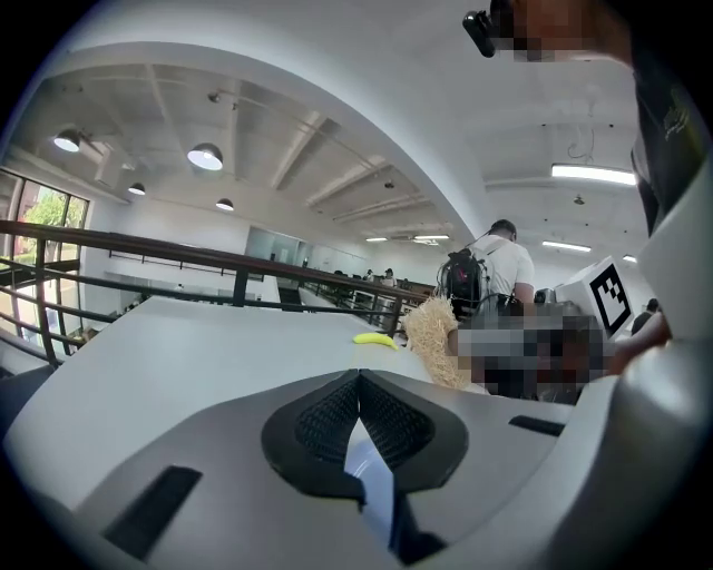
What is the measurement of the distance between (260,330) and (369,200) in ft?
17.28

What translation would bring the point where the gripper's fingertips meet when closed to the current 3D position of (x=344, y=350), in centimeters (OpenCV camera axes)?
(-4.9, 16.5, 44.6)

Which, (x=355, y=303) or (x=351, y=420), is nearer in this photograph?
(x=351, y=420)

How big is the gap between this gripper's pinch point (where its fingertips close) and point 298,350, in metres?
0.44

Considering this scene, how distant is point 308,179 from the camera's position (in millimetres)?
4504

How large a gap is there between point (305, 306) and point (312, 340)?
45.0 centimetres

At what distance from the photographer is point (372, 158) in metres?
2.99

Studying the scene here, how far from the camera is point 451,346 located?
134 mm

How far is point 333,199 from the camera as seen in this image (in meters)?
5.37

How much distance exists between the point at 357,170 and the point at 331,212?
2735 mm

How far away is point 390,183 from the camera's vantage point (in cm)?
286.4

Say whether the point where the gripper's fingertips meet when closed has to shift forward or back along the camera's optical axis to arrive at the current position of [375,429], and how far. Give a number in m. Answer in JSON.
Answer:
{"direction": "back", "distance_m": 0.030}

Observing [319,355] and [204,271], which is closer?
[319,355]

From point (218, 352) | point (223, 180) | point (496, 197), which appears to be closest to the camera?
point (218, 352)

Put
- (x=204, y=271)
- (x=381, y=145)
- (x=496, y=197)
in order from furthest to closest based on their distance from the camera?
(x=204, y=271) → (x=496, y=197) → (x=381, y=145)

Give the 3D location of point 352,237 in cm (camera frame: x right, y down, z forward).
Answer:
(-16.4, -190.1, 635.3)

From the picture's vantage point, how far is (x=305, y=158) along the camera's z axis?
11.595 ft

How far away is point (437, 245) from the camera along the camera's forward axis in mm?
5317

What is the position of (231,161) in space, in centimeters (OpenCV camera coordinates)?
(-344.2, -342.9, 333.3)

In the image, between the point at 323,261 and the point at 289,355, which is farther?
the point at 323,261

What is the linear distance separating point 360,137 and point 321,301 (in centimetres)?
451.3

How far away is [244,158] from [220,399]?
567.1 centimetres

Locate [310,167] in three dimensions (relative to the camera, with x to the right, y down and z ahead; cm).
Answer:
(-124.8, -320.5, 387.9)

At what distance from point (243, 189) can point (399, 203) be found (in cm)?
495.4

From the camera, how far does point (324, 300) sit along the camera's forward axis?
5213 millimetres

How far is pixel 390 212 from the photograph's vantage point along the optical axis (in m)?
5.13

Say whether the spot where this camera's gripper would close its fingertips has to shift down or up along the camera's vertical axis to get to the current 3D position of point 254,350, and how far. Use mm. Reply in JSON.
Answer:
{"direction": "down", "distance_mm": 120}
